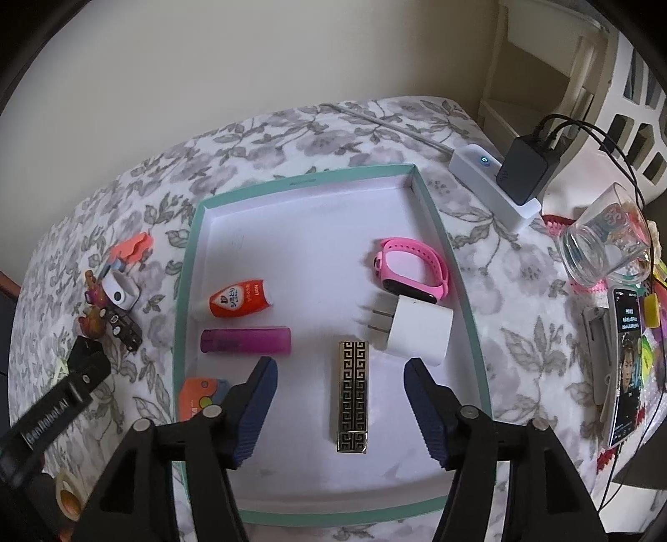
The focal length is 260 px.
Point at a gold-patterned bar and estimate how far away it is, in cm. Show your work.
Location: (352, 395)
Edges: (338, 396), (368, 397)
Size in the image = √((368 - 338)² + (397 - 396)²) = 30 px
True size ≈ 2.0 cm
Distance = focal length · true size / size in the image = 260 · 2.0 / 30 = 17.3 cm
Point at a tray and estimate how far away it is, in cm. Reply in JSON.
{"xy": [186, 287], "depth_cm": 20.0}
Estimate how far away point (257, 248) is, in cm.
23.3
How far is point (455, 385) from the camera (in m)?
0.172
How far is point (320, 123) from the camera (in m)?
0.316
